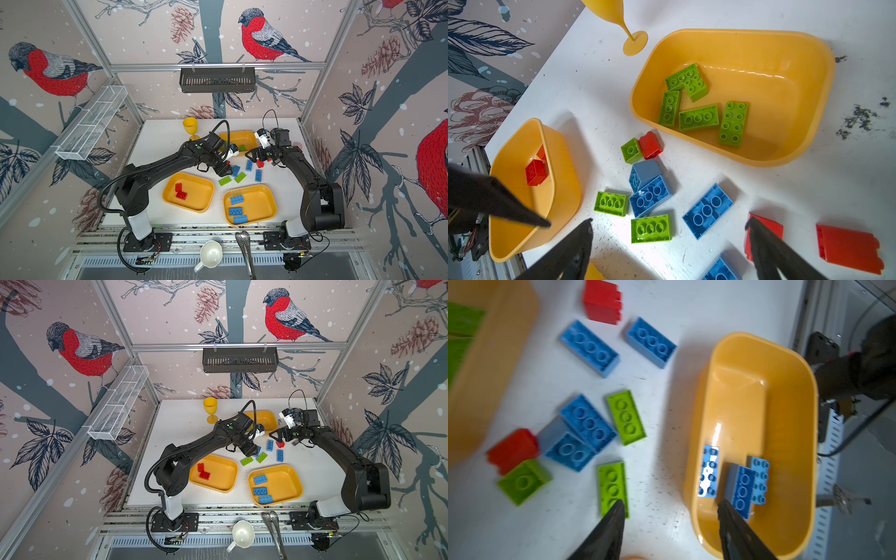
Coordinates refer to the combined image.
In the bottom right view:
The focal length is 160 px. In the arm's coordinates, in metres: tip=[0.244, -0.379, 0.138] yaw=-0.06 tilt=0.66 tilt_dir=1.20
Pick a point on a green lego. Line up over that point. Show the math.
Green lego: at (613, 485)
Going straight down, the gripper lands at: (648, 471)
Error right in the picture ≈ -0.044 m
Error up in the picture ≈ -0.012 m
Picture right, in the arm's axes = (cos(yaw), sin(yaw)) = (cos(-0.06), sin(-0.06)) = (0.998, -0.060)
Picture up, in the arm's axes = (-sin(yaw), cos(yaw)) = (0.060, 0.998)
Move = error right × picture right + error up × picture up = -0.044 × (0.998, -0.060) + (-0.012) × (0.060, 0.998) = (-0.045, -0.009) m
Goal = tip + move = (0.244, -0.379) + (-0.045, -0.009) = (0.199, -0.388) m
Distance to move = √((-0.045)² + (-0.009)²) = 0.046 m
Lined up to begin with (within 0.02 m)? 0.046 ≥ 0.02, so no
